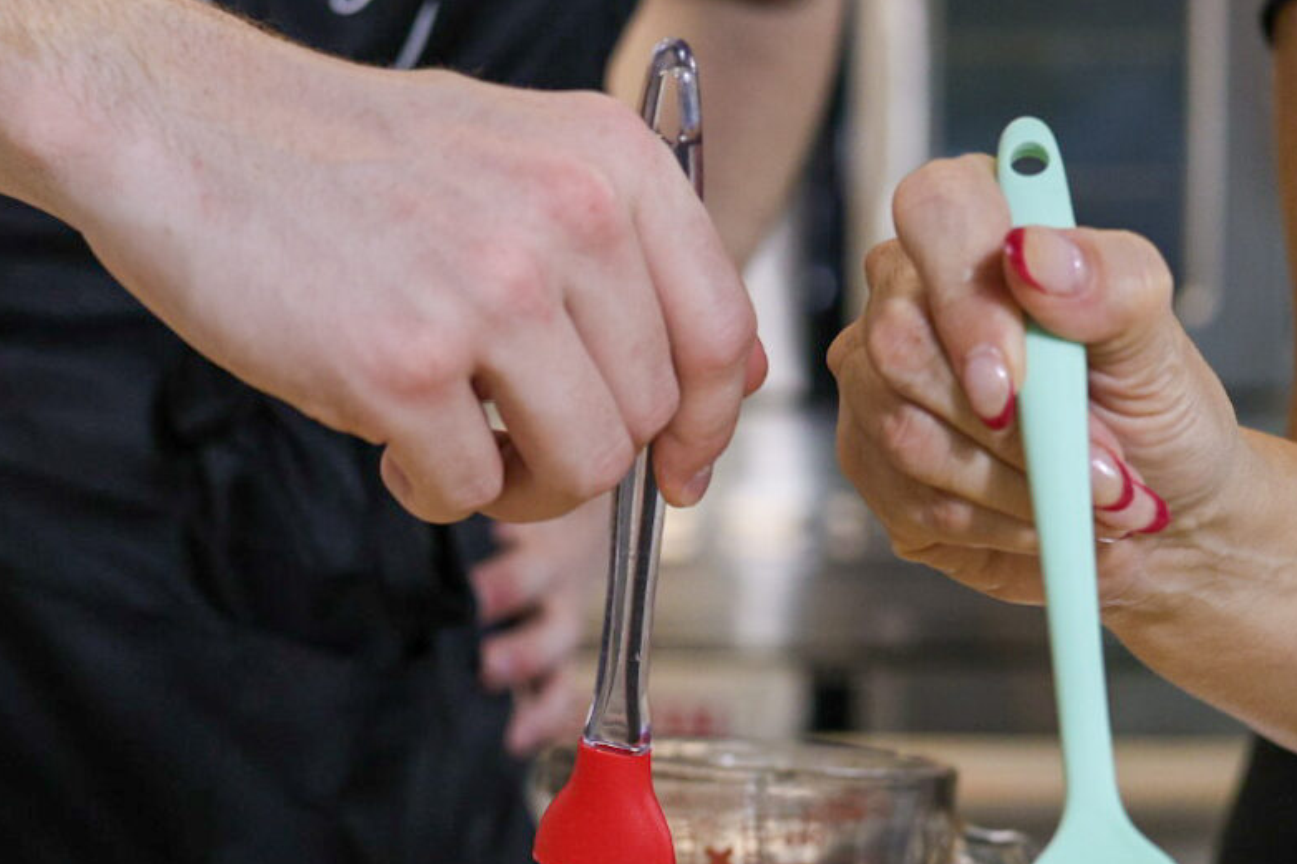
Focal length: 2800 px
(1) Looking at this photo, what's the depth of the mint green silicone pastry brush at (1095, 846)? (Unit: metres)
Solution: 0.562 m.
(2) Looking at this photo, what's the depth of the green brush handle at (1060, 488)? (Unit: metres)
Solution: 0.568 m.
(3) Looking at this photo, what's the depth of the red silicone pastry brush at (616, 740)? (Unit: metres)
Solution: 0.626 m.
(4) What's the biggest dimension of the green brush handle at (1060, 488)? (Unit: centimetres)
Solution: 14.1 cm.
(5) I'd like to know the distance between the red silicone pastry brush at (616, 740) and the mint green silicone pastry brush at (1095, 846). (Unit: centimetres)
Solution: 11.9 cm.
